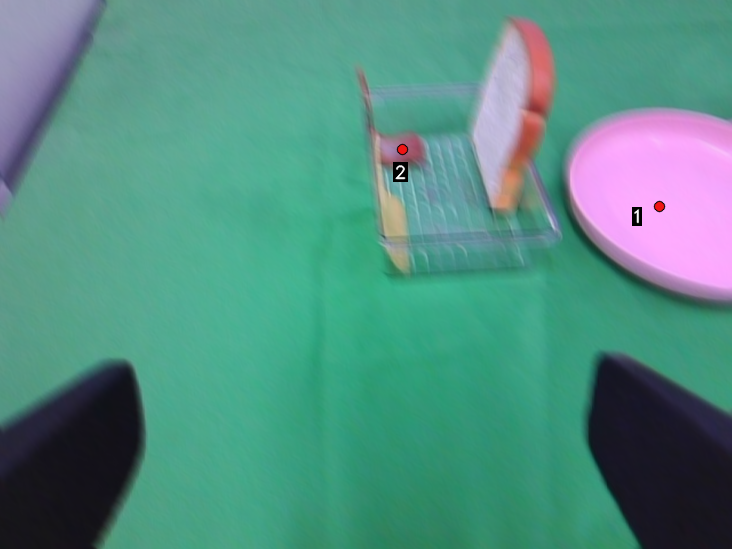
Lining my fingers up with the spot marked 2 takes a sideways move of 0.042 metres to the right.
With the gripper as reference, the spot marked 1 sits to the right.
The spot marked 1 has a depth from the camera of 0.485 metres.
